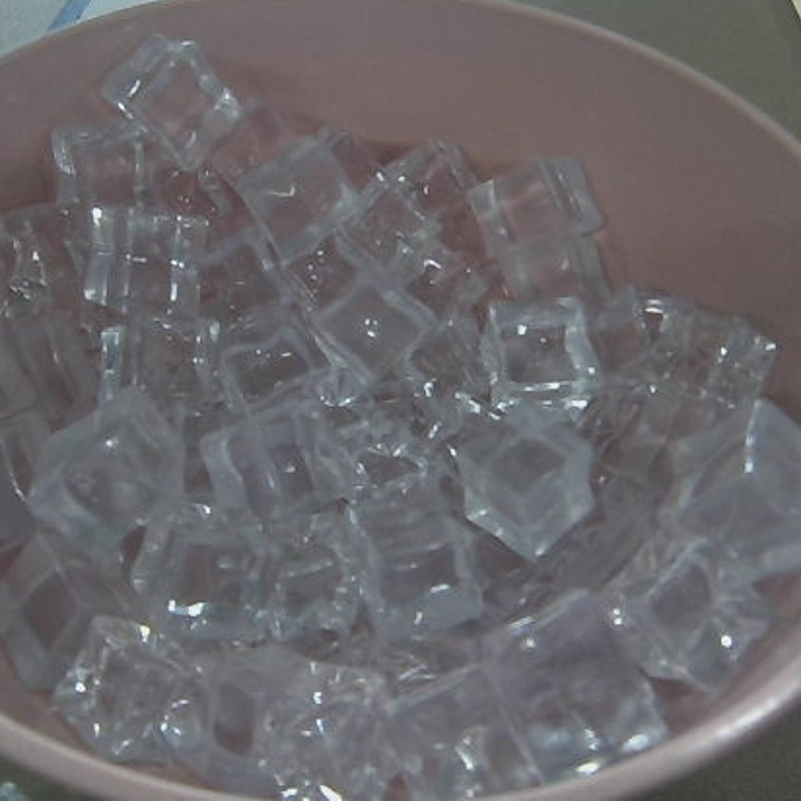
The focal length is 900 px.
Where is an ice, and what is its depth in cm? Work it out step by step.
Location: (166, 86)
Opposite edges: (132, 54), (225, 137)
Size in pixels = sqrt((225 - 132)^2 + (137 - 54)^2) = 125 px
Actual size ≈ 3.0 cm
Distance from the camera = focal length * actual size / size in pixels = 900 * 3.0 / 125 = 21.6 cm
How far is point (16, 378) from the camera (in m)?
0.188
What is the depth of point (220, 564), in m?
0.178
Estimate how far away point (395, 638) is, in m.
0.175
